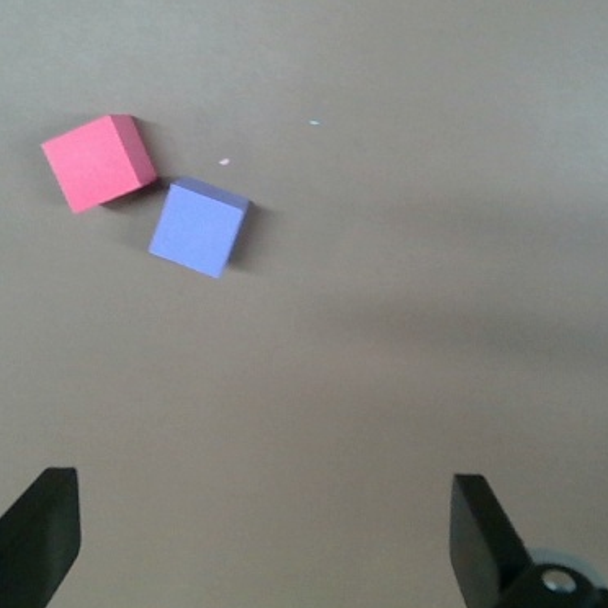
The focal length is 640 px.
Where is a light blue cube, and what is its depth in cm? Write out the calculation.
Location: (196, 231)
Opposite edges: (163, 213), (236, 240)
Size in the image = sqrt((236 - 163)^2 + (240 - 213)^2) = 78 px
Real size: about 6.1 cm
Depth = focal length * real size / size in the image = 640 * 6.1 / 78 = 50.1 cm
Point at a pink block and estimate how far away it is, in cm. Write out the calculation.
Location: (98, 160)
Opposite edges: (57, 179), (142, 144)
Size in the image = sqrt((142 - 57)^2 + (179 - 144)^2) = 92 px
Real size: about 7.2 cm
Depth = focal length * real size / size in the image = 640 * 7.2 / 92 = 50.1 cm
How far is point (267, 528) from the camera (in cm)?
62.8
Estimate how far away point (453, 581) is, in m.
0.639
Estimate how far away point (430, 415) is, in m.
0.599
